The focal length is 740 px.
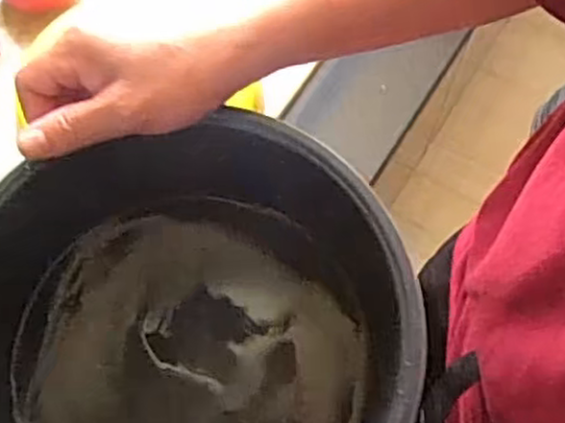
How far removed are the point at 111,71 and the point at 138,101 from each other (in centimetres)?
1.9

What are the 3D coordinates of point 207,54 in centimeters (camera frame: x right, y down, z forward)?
(-3.6, -7.5, 35.4)

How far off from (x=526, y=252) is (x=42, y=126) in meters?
0.23

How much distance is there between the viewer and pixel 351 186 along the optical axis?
0.37 metres

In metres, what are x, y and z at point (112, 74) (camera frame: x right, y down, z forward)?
(-0.081, -0.065, 0.349)

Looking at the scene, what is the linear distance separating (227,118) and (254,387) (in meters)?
0.17

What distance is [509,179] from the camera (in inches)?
14.74

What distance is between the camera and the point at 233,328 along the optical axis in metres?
0.46

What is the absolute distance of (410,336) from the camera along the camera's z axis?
0.34 m

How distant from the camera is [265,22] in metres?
0.35

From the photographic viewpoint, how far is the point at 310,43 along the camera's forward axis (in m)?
0.37

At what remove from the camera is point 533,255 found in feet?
0.94

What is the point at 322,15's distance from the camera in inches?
14.14

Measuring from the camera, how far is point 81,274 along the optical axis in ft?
1.48

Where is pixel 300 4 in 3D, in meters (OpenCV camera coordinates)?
(0.008, -0.099, 0.353)
